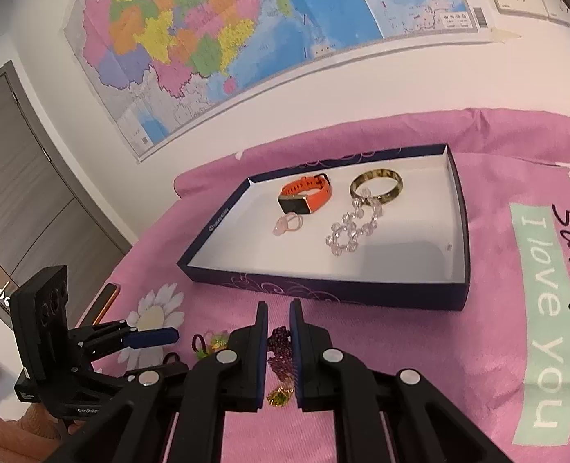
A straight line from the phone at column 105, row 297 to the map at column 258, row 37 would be 538 millimetres long.
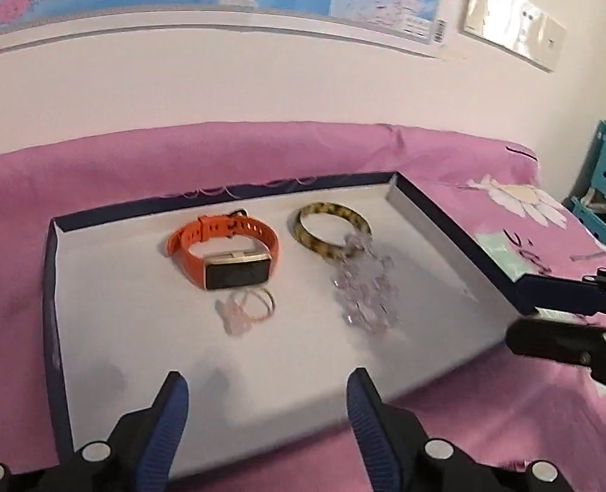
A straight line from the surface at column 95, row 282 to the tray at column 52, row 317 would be 53 millimetres long.
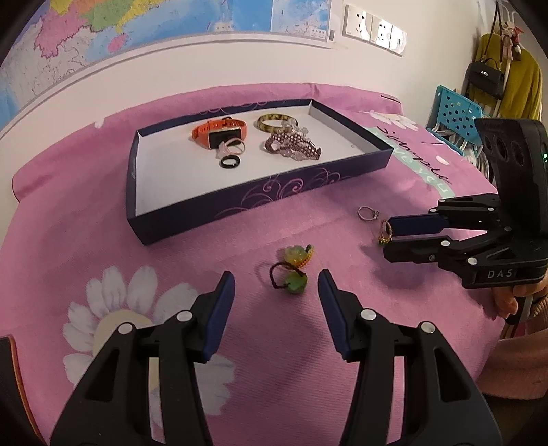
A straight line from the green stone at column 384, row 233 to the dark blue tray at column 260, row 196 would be 117 millimetres long.
